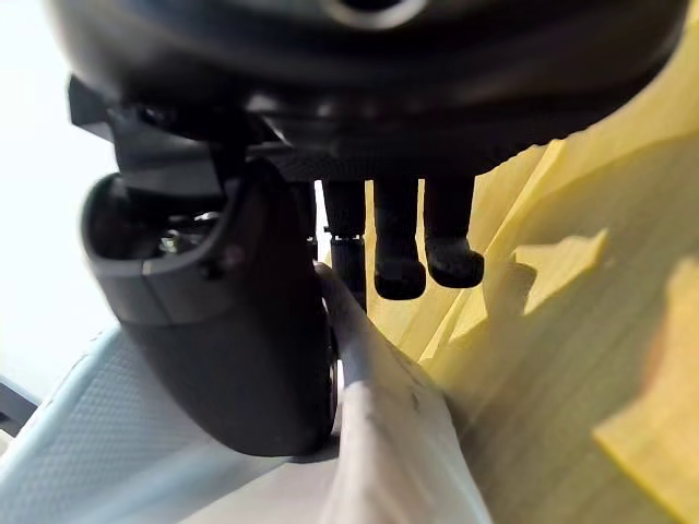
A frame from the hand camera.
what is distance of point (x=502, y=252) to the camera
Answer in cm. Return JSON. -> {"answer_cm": 14.7}
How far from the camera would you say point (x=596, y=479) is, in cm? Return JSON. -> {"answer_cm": 7.1}
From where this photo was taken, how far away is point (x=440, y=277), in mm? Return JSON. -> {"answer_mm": 121}
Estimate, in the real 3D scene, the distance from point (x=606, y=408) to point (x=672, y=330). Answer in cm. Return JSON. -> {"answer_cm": 2.3}
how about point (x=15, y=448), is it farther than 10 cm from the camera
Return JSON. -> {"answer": false}
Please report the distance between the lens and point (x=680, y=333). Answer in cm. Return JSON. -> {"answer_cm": 7.0}
